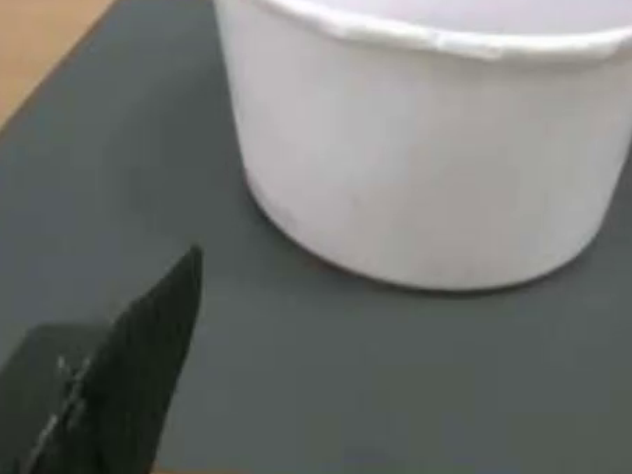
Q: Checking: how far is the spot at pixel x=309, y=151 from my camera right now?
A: Somewhere near 11.3 in.
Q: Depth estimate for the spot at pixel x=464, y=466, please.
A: 9.1 in, roughly.
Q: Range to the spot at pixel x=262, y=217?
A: Close to 13.5 in.
